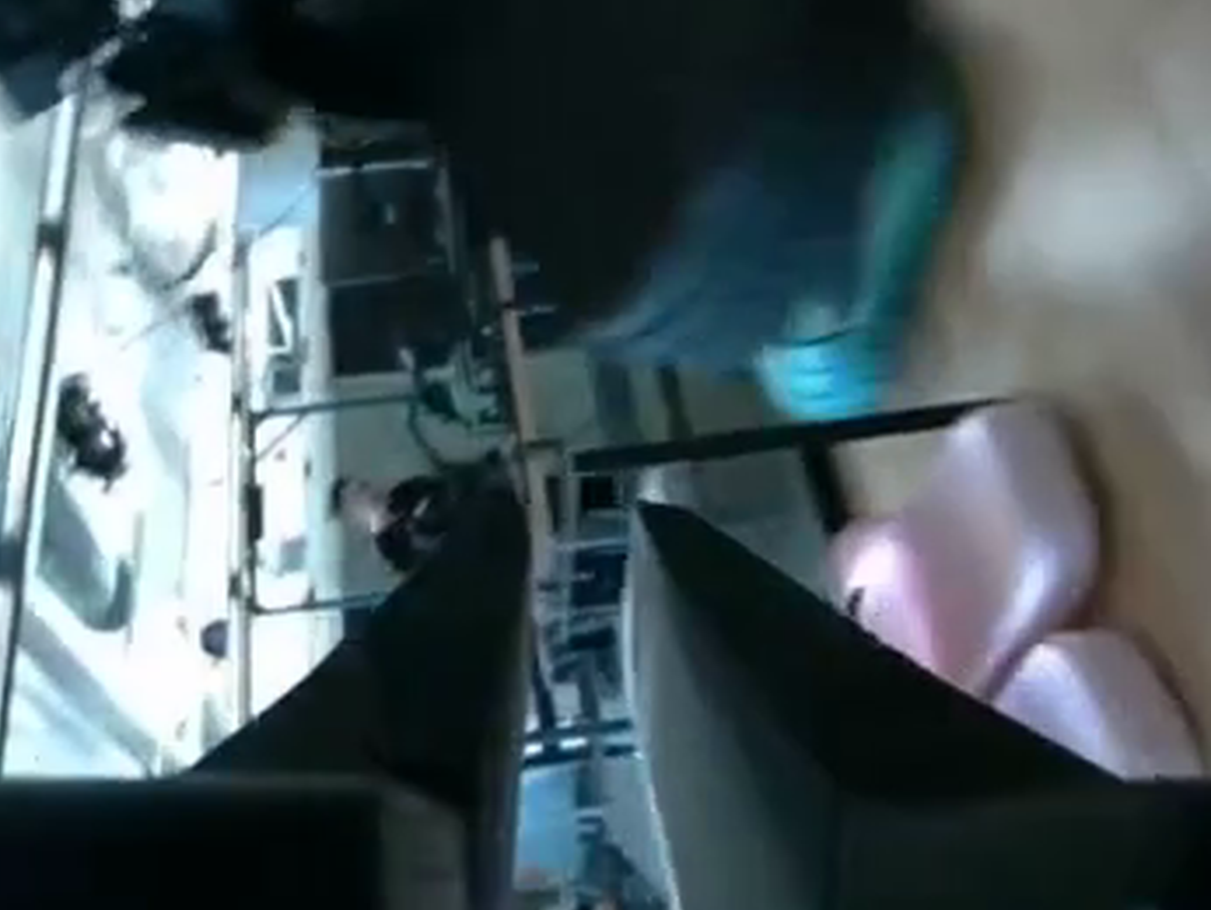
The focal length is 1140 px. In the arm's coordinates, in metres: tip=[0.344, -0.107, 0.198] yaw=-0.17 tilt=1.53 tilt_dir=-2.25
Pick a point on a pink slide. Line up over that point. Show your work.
Pink slide: at (967, 572)
Going straight down, the gripper lands: right of the picture
Offset right in the picture: about 0.025 m, ignoring height (the point only appears left of the landing spot because of the viewpoint)
Offset up in the picture: about -0.354 m
Picture right, in the arm's axes = (cos(yaw), sin(yaw)) = (cos(-0.17), sin(-0.17)) = (0.986, -0.169)
Picture up, in the arm's axes = (-sin(yaw), cos(yaw)) = (0.169, 0.986)
Move = offset right * picture right + offset up * picture up = 0.025 * (0.986, -0.169) + (-0.354) * (0.169, 0.986) = (-0.035, -0.353) m
Goal = tip + move = (0.344, -0.107) + (-0.035, -0.353) = (0.309, -0.460) m
Length of the move = sqrt((-0.035)^2 + (-0.353)^2) = 0.355 m
Lined up already (within 0.02 m)? 0.355 >= 0.02, so no
